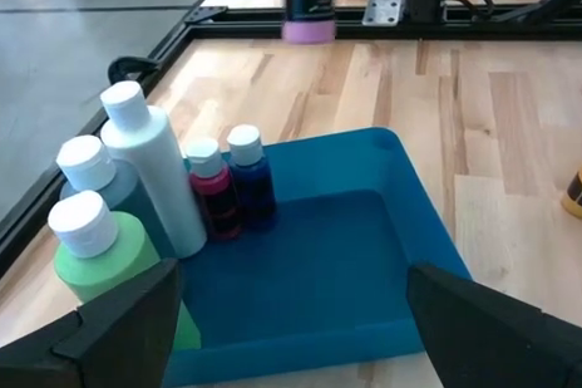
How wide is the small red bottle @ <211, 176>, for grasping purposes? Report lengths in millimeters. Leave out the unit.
33

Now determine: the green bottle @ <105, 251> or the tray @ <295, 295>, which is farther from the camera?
tray

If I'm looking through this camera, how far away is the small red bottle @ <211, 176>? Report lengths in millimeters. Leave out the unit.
326

